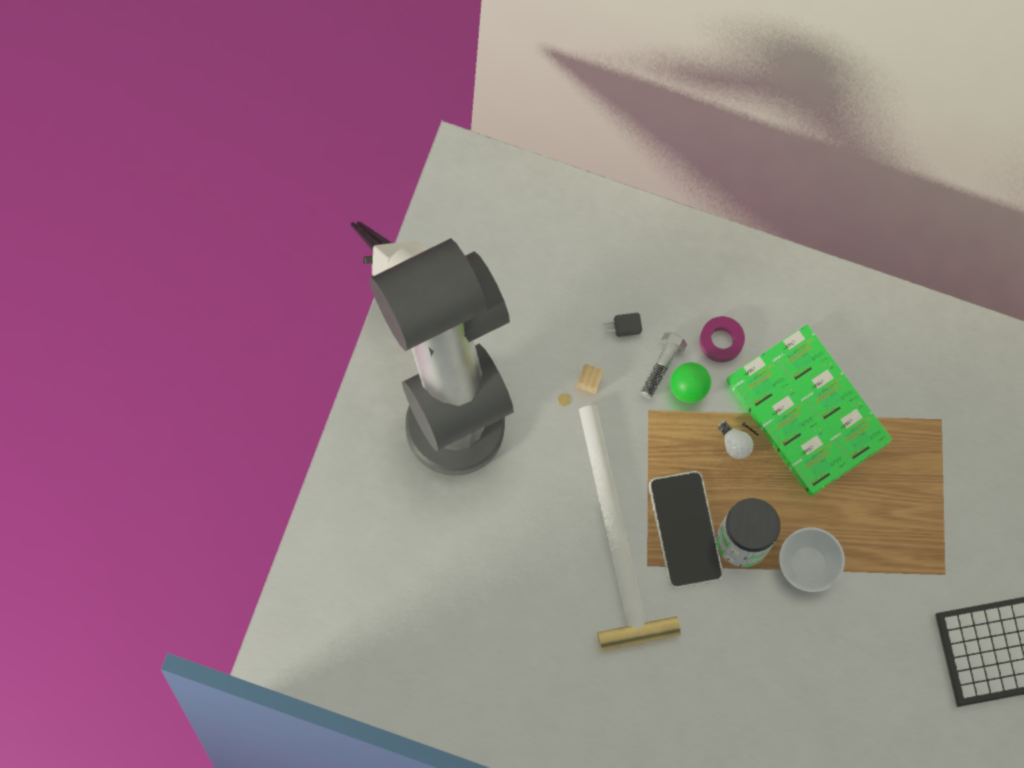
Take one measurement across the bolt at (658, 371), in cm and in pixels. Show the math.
True size: about 9.7 cm
Opposite edges: (646, 397), (677, 335)
Apparent size = sqrt((677 - 646)^2 + (397 - 335)^2) = 69 px
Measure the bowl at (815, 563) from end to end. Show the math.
True size: about 8.8 cm
Opposite edges: (789, 537), (834, 582)
Apparent size = sqrt((834 - 789)^2 + (582 - 537)^2) = 64 px
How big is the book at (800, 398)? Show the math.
True size: about 20.1 cm
Opposite edges: (766, 351), (851, 468)
Apparent size = sqrt((851 - 766)^2 + (468 - 351)^2) = 145 px
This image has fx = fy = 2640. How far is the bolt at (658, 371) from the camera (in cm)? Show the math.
Depth = focal length * true size / apparent size = 2640 * 9.7 / 69 = 371.1 cm
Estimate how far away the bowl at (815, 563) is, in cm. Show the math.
Depth = focal length * true size / apparent size = 2640 * 8.8 / 64 = 363.0 cm
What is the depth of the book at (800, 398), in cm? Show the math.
Depth = focal length * true size / apparent size = 2640 * 20.1 / 145 = 366.0 cm
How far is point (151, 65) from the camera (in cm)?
447.3
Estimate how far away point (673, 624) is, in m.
3.559
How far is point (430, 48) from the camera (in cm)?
450.4
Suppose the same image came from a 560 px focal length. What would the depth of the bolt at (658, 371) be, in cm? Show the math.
Depth = focal length * true size / apparent size = 560 * 9.7 / 69 = 78.7 cm
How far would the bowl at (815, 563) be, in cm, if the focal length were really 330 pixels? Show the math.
Depth = focal length * true size / apparent size = 330 * 8.8 / 64 = 45.4 cm
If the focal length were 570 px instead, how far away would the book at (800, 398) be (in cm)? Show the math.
Depth = focal length * true size / apparent size = 570 * 20.1 / 145 = 79.0 cm
